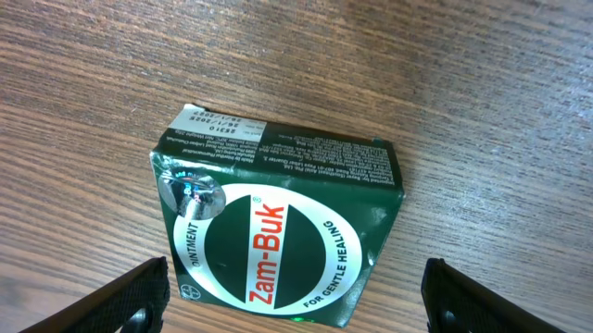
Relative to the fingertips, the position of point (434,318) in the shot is lower.
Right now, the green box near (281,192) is 3.6 centimetres from the gripper tips.
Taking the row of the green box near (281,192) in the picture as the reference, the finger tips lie below it.
